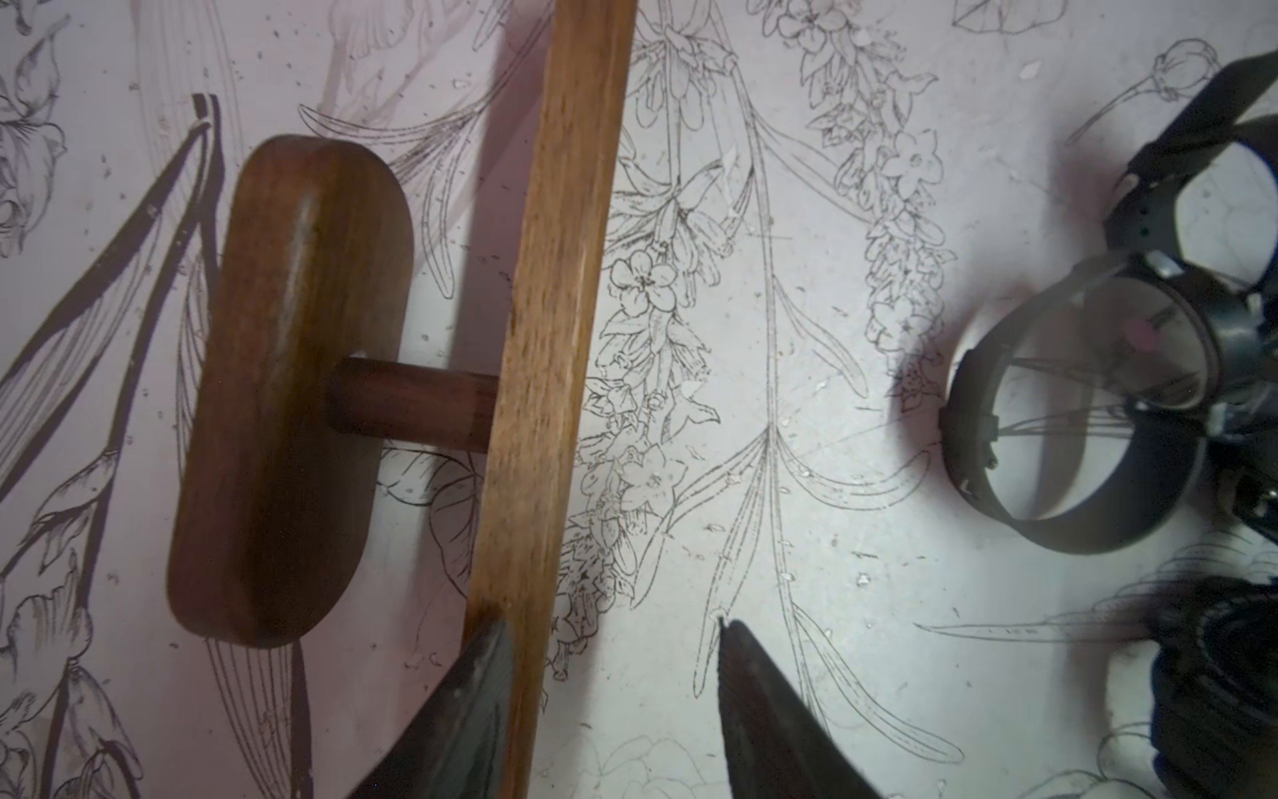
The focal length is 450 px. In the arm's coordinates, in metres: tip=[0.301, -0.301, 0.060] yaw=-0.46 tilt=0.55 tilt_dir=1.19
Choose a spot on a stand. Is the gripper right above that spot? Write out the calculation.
Stand: pixel (291, 387)
Spot straight below the gripper: (626, 570)
Offset right in the image: about -0.077 m
Offset up in the image: about 0.052 m
Image right, in the arm's axes = (cos(yaw), sin(yaw)) = (cos(-0.46), sin(-0.46)) = (0.896, -0.444)
Image up, in the arm's axes = (-sin(yaw), cos(yaw)) = (0.444, 0.896)
Move = offset right * image right + offset up * image up = -0.077 * (0.896, -0.444) + 0.052 * (0.444, 0.896) = (-0.046, 0.081) m
New position = tip + move = (0.301, -0.301) + (-0.046, 0.081) = (0.255, -0.220) m
Length of the move = sqrt((-0.046)^2 + 0.081^2) = 0.093 m
Lined up (within 0.02 m)? 0.093 >= 0.02, so no
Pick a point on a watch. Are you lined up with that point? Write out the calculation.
Watch: pixel (1121, 339)
Spot straight below the gripper: (626, 570)
Offset right in the image: about 0.146 m
Offset up in the image: about 0.067 m
Image right, in the arm's axes = (cos(yaw), sin(yaw)) = (cos(-0.46), sin(-0.46)) = (0.896, -0.444)
Image up, in the arm's axes = (-sin(yaw), cos(yaw)) = (0.444, 0.896)
Move = offset right * image right + offset up * image up = 0.146 * (0.896, -0.444) + 0.067 * (0.444, 0.896) = (0.161, -0.005) m
New position = tip + move = (0.301, -0.301) + (0.161, -0.005) = (0.462, -0.306) m
Length of the move = sqrt(0.161^2 + (-0.005)^2) = 0.161 m
Lined up (within 0.02 m)? 0.161 >= 0.02, so no
